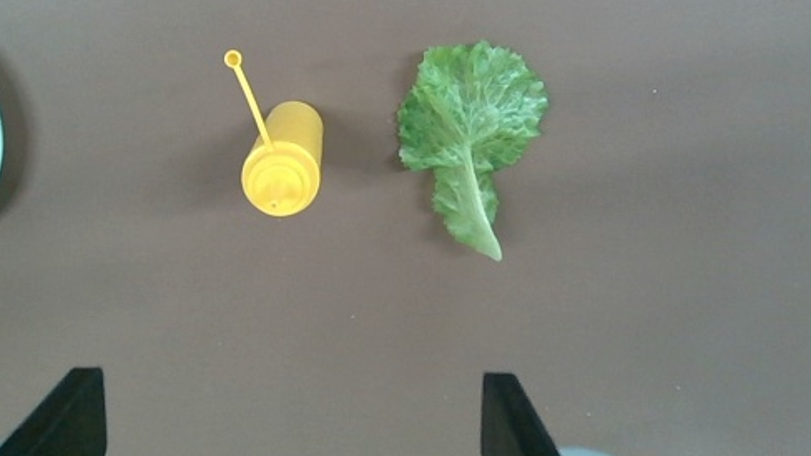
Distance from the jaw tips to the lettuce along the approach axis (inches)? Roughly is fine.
14 inches
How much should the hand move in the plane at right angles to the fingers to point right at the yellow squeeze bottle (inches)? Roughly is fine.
1 inch to the left, 1 inch up
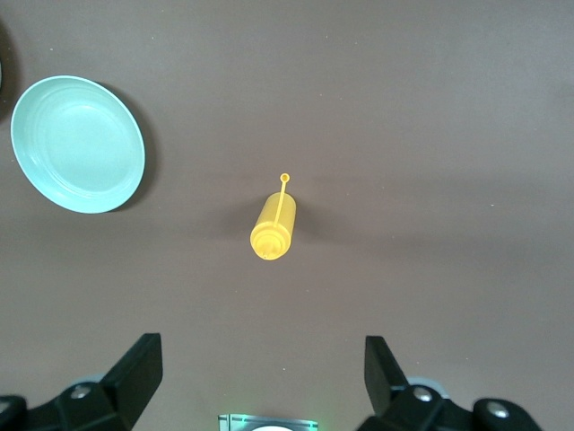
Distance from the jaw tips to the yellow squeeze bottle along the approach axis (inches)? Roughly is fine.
9 inches
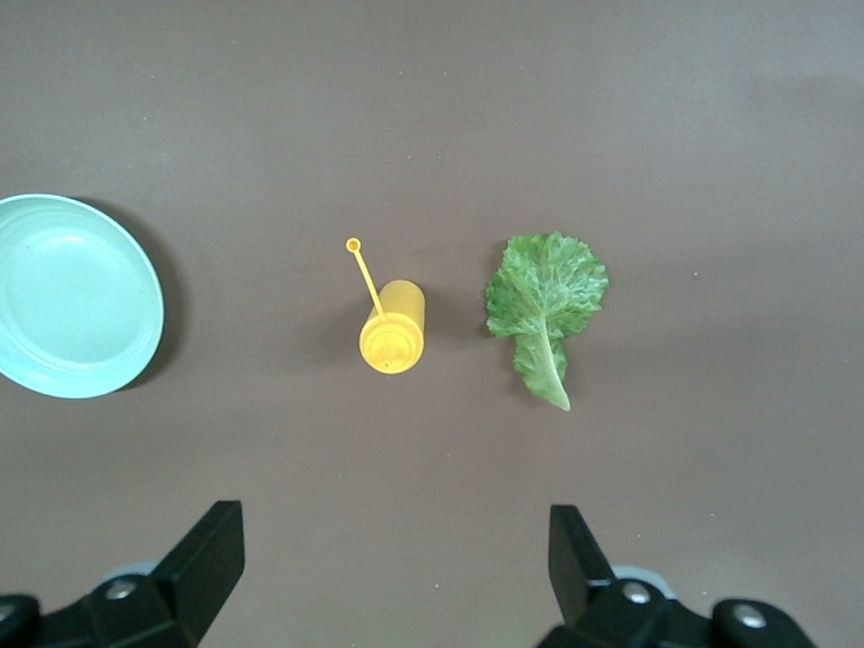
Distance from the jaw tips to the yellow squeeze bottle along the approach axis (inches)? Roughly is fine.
8 inches
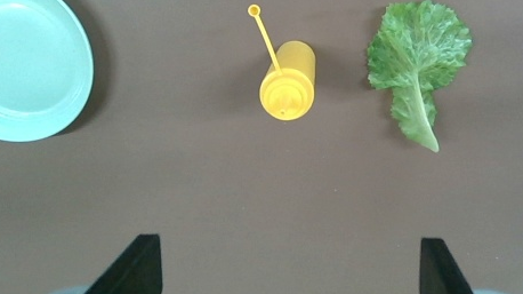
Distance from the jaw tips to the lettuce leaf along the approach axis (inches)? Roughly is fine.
14 inches
